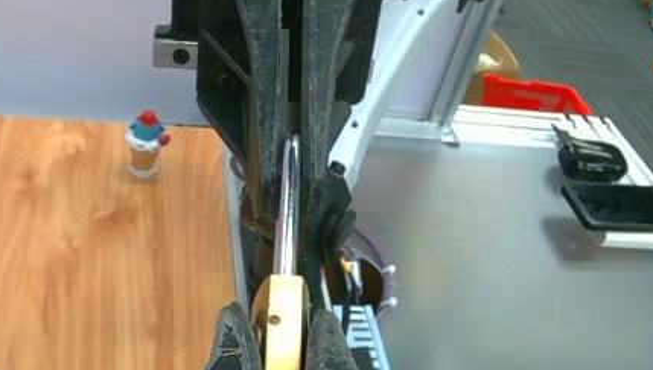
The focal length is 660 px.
distance camera the surface at x=54, y=229
(Unit: millimetres) 615mm.
Guess how far the surface at x=0, y=189 is from the lens. (Unit: millimetres) 639mm.
distance from the surface at x=501, y=337 to the surface at x=439, y=290? (Unit: millimetres) 75mm.
For this image, determine the depth of the surface at x=501, y=337. (Unit: millimetres) 633mm.
how far away is the surface at x=603, y=159 from the camera in this shot
(Unit: millimetres) 872mm.
